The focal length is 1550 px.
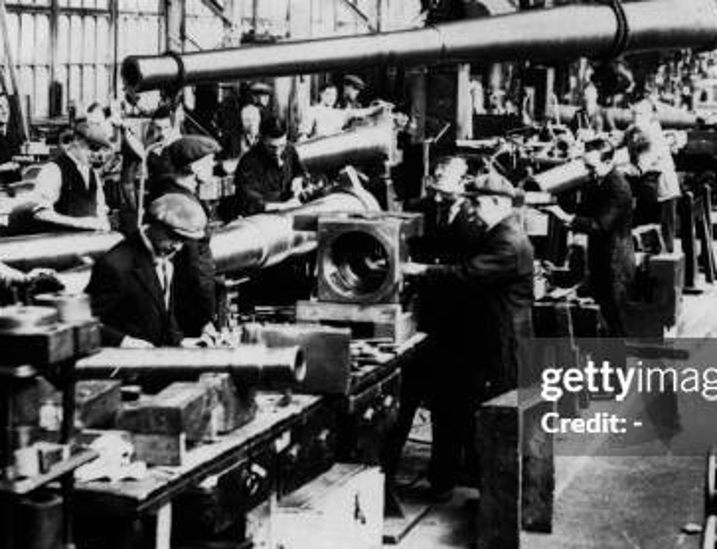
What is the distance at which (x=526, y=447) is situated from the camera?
7.43 m

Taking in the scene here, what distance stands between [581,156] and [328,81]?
7202mm

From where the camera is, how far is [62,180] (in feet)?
30.0

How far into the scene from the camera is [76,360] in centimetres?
442

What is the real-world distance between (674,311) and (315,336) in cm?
553

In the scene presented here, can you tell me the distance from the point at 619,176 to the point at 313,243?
3.29 metres

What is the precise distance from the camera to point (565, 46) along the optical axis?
411cm

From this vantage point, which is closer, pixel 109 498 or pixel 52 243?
pixel 109 498

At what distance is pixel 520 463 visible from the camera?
23.7 ft

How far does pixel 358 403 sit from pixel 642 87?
14.1 metres

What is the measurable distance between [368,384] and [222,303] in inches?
32.7

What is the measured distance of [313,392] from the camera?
611cm

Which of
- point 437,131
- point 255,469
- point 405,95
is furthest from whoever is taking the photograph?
point 405,95

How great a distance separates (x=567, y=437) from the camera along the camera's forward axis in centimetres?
930

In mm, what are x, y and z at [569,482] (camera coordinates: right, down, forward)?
(1147, 1130, 8415)

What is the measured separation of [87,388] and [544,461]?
3.01 m

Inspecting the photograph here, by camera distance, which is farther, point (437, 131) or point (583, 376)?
point (437, 131)

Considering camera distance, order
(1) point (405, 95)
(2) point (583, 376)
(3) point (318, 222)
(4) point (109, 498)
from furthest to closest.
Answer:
(1) point (405, 95)
(2) point (583, 376)
(3) point (318, 222)
(4) point (109, 498)

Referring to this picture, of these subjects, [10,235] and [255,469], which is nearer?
[255,469]

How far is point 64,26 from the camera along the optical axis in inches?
559

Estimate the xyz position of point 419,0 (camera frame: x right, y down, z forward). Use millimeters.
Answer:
(825, -3688, 20849)

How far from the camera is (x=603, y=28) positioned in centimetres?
417

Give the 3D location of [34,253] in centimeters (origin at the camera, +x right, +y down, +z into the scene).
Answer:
(-148, -10, 716)
